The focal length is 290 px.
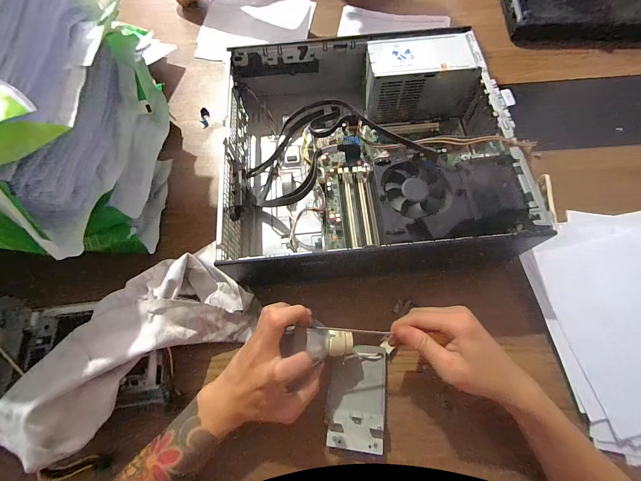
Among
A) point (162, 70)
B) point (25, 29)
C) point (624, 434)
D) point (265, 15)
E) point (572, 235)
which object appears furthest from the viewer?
point (265, 15)

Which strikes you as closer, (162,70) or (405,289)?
(405,289)

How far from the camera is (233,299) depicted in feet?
1.220

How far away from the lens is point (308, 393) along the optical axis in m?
0.304

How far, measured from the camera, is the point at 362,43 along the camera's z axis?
0.426 metres

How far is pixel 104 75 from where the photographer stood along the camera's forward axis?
0.338 m

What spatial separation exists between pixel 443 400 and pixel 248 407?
22.9 centimetres

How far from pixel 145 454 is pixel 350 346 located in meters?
0.243

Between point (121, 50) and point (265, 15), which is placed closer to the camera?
point (121, 50)

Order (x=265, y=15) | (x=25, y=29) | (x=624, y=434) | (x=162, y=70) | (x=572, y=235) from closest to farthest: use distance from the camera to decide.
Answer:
(x=25, y=29) < (x=624, y=434) < (x=572, y=235) < (x=162, y=70) < (x=265, y=15)

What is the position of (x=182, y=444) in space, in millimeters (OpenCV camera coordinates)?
(-141, 208, 294)

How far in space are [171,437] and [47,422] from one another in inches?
4.80

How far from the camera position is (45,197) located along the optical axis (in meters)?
0.298

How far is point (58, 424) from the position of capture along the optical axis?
295 millimetres

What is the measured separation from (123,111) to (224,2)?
458mm

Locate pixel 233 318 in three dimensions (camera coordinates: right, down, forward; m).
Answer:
(-0.109, 0.098, 0.362)

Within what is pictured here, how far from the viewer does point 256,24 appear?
1.895ft

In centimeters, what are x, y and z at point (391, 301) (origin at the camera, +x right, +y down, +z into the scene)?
(9.5, 8.2, 38.3)

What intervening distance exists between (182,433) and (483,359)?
31.3 centimetres

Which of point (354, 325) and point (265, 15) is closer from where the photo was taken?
point (354, 325)

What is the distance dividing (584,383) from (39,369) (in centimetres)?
62.2

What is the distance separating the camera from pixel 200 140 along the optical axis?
0.495m

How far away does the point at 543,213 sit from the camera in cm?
31.3
